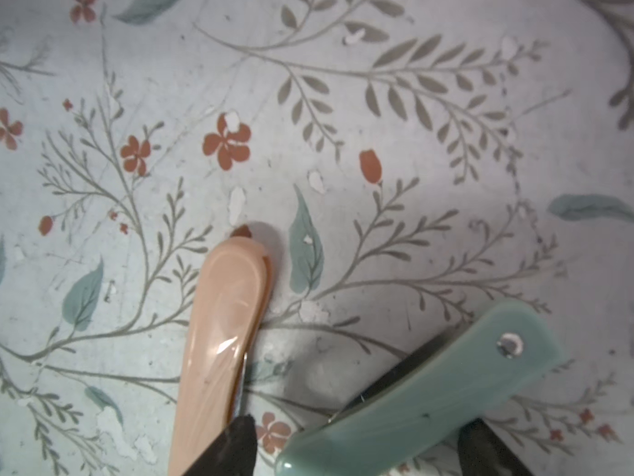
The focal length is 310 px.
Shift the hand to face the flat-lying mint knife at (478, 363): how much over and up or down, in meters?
The move is 0.034m right and 0.025m up.

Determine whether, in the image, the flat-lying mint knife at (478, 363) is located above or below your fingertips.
In the image, the flat-lying mint knife at (478, 363) is above the fingertips.

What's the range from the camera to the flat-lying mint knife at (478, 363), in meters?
That's 0.087m.

